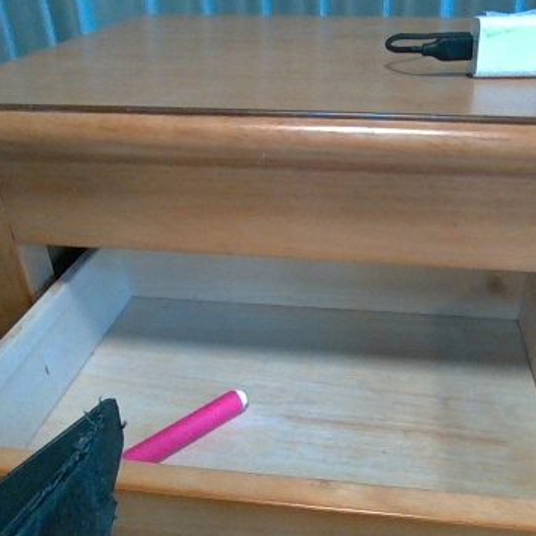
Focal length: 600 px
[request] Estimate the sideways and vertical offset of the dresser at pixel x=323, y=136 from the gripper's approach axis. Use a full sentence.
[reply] To line the gripper up with the dresser at pixel x=323, y=136 in its own frame, it should move 0.1 centimeters to the left and 2.1 centimeters down.
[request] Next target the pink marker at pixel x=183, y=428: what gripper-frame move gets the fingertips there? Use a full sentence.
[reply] Your fingertips get to the pink marker at pixel x=183, y=428 if you move the hand 8.9 centimeters to the left, 20.4 centimeters down and 20.9 centimeters forward.
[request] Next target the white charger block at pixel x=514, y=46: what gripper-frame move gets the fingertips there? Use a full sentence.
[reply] Your fingertips get to the white charger block at pixel x=514, y=46 if you move the hand 11.5 centimeters to the right, 1.1 centimeters up and 31.0 centimeters forward.
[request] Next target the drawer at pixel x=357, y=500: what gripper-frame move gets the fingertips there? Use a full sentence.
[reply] Your fingertips get to the drawer at pixel x=357, y=500 if you move the hand 1.0 centimeters to the right, 11.1 centimeters down and 7.5 centimeters forward.
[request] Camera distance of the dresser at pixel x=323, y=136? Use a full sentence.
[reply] In camera coordinates, the dresser at pixel x=323, y=136 has a depth of 31.0 centimeters.
